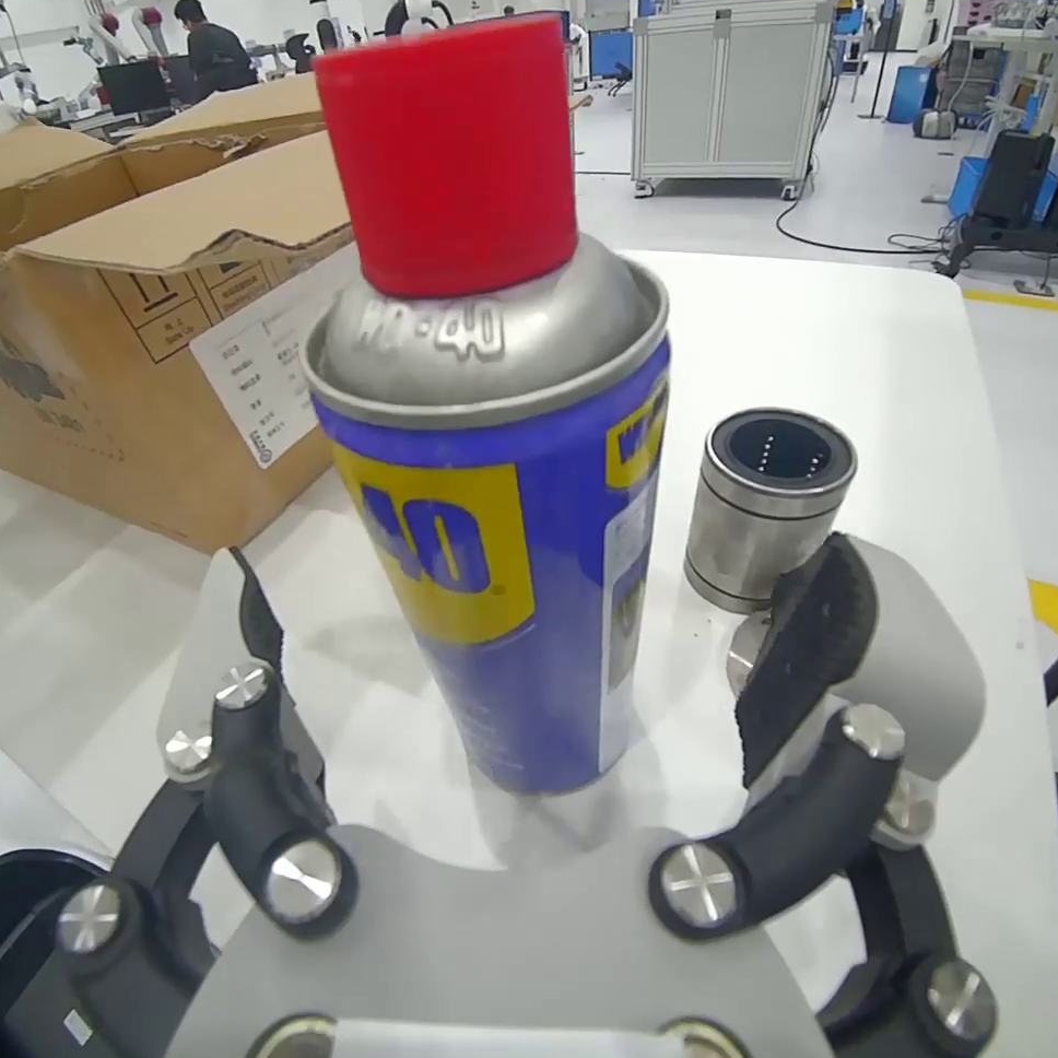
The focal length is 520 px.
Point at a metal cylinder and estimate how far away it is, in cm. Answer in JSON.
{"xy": [766, 504], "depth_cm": 17.8}
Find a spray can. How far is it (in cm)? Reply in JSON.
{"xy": [500, 515], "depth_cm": 8.3}
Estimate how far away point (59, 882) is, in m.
0.473
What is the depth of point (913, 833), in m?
0.070
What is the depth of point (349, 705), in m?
0.212
